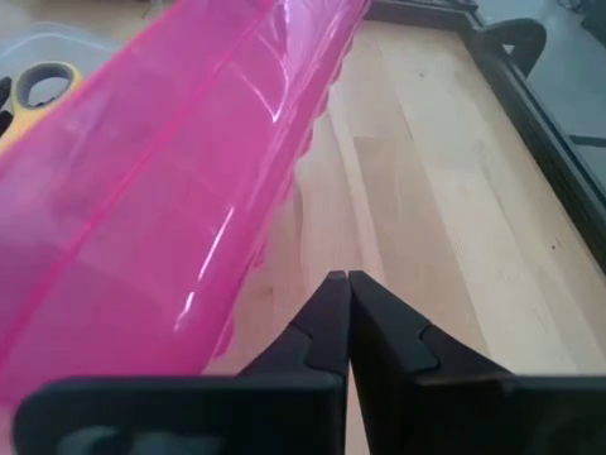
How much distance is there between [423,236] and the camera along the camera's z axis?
0.811ft

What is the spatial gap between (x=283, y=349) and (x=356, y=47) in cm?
37.1

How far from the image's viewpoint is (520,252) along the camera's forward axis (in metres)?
0.252

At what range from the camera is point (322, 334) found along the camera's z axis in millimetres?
71

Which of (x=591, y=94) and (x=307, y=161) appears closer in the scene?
(x=307, y=161)

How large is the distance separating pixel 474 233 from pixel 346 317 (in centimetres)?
20.4

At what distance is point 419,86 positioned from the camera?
35.5 cm

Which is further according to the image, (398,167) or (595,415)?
(398,167)

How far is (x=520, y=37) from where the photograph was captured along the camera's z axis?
0.390 meters

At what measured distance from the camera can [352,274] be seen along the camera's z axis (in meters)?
0.104

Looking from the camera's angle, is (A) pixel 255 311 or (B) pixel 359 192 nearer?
(A) pixel 255 311

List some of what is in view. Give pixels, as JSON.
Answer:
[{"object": "scissors", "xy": [24, 118]}]

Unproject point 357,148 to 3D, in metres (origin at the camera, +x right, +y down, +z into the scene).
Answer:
(0.039, -0.056, 0.290)

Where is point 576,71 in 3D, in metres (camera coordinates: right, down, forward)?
(1.609, -0.917, 2.346)

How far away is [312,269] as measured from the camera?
0.221 m

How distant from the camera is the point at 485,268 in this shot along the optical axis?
240 mm

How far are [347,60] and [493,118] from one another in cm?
13.6

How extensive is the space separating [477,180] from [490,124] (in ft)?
0.254
